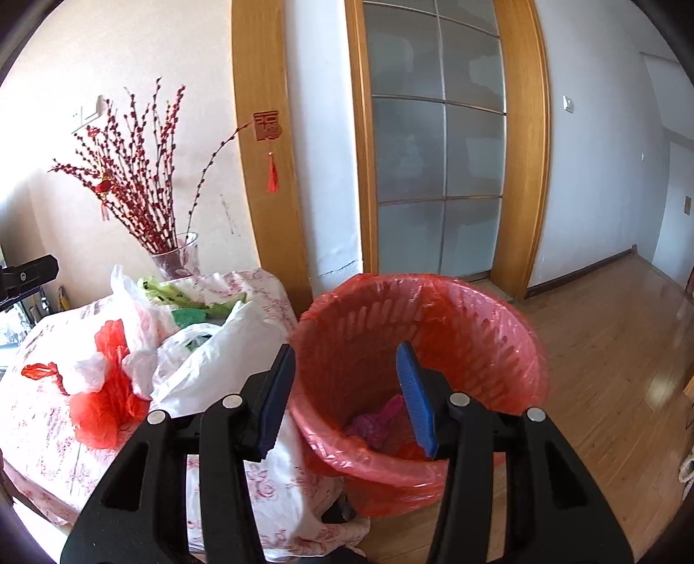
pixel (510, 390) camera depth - 0.25 meters
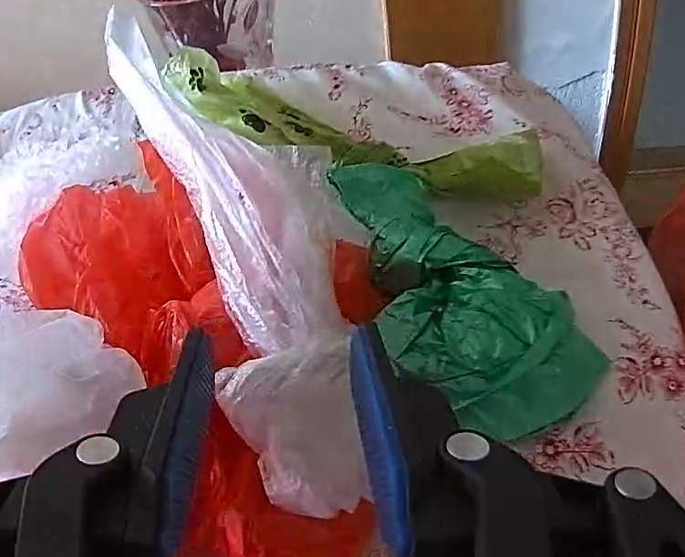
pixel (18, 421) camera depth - 0.09 meters
